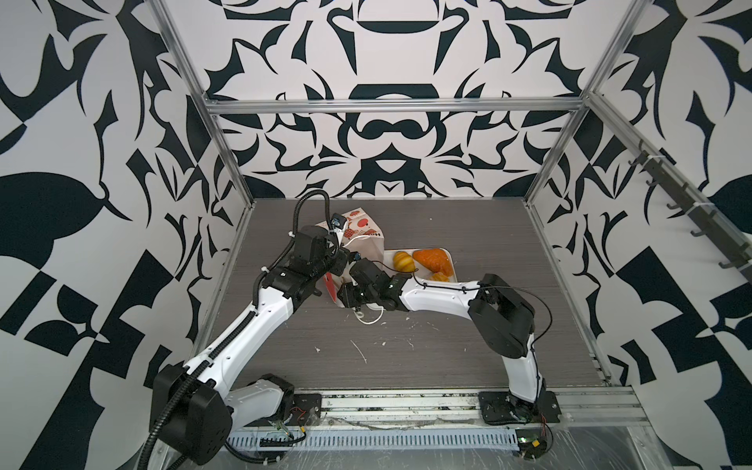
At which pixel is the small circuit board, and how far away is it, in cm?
(530, 441), 71.5 cm
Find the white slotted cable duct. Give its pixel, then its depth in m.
(480, 440), 0.713 m
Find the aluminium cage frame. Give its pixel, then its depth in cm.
(589, 104), 90.2 cm
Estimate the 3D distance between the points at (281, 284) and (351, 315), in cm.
40.2
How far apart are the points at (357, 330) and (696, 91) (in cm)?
98.3
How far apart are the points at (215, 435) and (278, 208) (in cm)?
92.6
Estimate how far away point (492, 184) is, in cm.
122.4
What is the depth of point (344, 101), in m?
0.958
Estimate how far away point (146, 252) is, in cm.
72.8
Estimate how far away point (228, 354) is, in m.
0.440
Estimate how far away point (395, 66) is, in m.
0.879
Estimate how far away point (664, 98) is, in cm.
70.1
